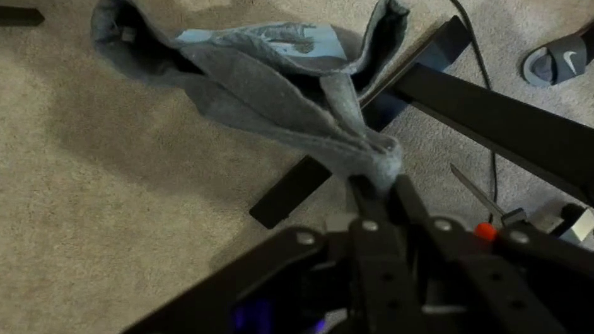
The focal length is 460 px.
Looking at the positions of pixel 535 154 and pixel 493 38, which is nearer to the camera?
pixel 535 154

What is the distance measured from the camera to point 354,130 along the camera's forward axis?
0.567 feet

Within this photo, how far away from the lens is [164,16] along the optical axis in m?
0.962

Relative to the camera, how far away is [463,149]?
126.3 centimetres

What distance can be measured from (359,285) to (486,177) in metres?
1.332

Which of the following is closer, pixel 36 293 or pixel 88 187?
pixel 88 187

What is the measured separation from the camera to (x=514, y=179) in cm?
133.6

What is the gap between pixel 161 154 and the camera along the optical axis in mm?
1074

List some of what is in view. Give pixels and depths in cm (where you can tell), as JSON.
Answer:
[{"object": "bag", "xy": [265, 98]}, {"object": "black table leg", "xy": [511, 115], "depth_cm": 72.5}]

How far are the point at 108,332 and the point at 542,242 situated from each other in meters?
1.304

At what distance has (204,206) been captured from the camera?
3.771ft

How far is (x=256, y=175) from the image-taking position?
3.771 feet

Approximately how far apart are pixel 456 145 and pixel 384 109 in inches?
11.84

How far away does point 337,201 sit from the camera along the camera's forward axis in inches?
48.59

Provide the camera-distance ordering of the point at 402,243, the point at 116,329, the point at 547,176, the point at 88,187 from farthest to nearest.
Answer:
1. the point at 116,329
2. the point at 88,187
3. the point at 547,176
4. the point at 402,243

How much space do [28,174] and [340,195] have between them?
0.741 m

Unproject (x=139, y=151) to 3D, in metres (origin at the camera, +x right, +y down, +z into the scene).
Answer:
(-0.360, -0.035, 1.059)

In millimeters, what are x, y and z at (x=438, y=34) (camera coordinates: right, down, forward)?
(321, -300, 1045)
